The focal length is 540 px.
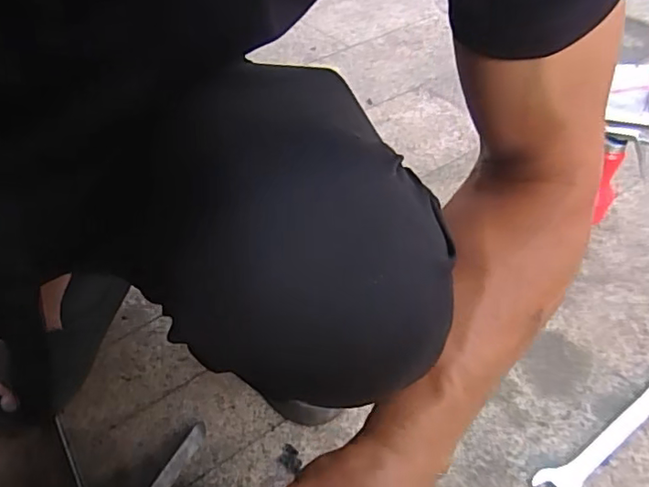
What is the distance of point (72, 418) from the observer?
566 millimetres

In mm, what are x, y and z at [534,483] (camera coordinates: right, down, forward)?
(200, 238, 586)

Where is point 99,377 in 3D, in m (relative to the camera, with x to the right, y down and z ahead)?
(-0.267, 0.159, 0.603)

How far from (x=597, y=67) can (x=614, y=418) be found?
18.18 inches

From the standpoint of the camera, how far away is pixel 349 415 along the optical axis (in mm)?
606

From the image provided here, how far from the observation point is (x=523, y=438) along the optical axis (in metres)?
0.619

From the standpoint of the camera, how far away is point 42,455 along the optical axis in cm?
53.7

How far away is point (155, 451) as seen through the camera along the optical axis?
0.558 metres

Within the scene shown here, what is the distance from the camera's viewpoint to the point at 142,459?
55.1 centimetres

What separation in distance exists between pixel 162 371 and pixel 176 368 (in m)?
0.017

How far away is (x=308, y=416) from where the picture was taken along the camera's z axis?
1.900 feet

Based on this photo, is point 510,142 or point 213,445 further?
point 213,445

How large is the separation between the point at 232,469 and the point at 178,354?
14.7 cm

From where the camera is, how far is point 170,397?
23.40 inches

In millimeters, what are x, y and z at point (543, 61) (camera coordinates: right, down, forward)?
(100, -87, 278)

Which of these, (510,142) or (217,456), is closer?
(510,142)

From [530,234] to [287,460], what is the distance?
0.362m

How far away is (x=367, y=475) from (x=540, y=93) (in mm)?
207

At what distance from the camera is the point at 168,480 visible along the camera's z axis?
510 mm

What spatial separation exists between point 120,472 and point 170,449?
56mm
